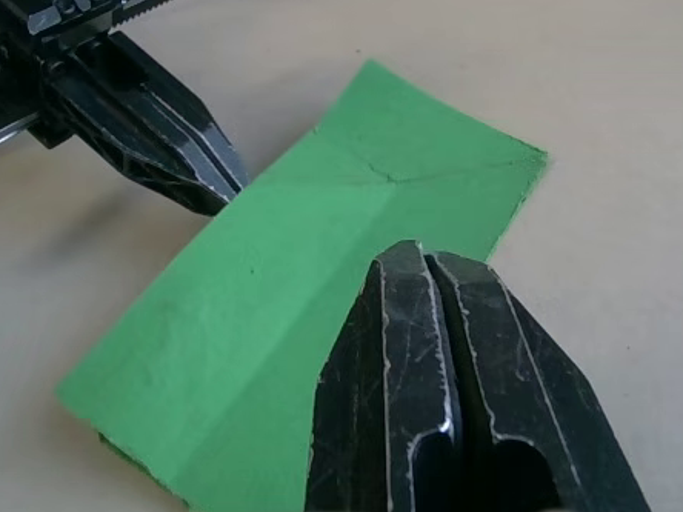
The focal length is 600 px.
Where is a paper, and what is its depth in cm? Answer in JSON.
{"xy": [199, 385], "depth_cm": 14.8}
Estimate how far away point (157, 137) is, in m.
0.17
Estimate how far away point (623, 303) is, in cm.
15.3
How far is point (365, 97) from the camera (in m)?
0.22
